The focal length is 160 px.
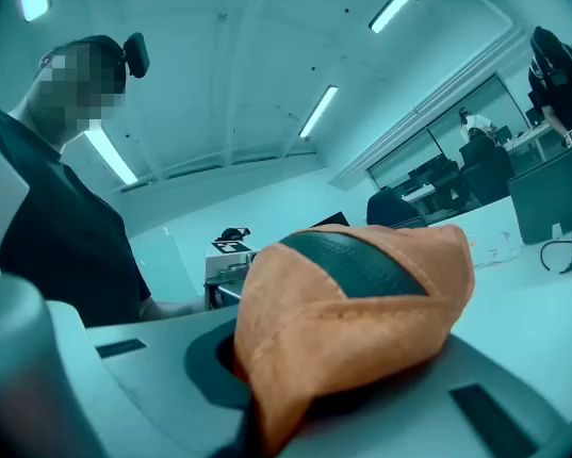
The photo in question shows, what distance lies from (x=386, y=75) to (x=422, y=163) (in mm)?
1989

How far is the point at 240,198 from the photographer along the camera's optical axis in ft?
10.52

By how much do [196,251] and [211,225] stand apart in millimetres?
554

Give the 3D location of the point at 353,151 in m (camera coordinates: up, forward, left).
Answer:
(1.888, 3.505, -1.658)

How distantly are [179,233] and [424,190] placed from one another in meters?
4.64

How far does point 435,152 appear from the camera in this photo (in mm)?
2309

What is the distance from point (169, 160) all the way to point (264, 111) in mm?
2037

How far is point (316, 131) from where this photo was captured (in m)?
3.65

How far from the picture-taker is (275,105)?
2491 millimetres

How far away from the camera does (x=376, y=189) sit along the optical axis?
12.201ft

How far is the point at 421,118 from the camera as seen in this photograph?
2.02m

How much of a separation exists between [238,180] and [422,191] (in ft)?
12.42

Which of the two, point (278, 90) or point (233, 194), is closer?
point (278, 90)

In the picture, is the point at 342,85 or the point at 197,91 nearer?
the point at 197,91

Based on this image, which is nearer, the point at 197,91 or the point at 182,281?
the point at 197,91

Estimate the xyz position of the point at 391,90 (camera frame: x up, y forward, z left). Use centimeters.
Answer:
(266.0, 209.8, -205.1)

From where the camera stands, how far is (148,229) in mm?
2457

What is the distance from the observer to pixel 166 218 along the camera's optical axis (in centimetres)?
262.3

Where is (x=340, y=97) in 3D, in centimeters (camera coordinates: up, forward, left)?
(279.4, 268.1, -115.7)

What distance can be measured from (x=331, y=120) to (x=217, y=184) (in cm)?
313.5

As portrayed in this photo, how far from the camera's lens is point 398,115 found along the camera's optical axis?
2.28 metres
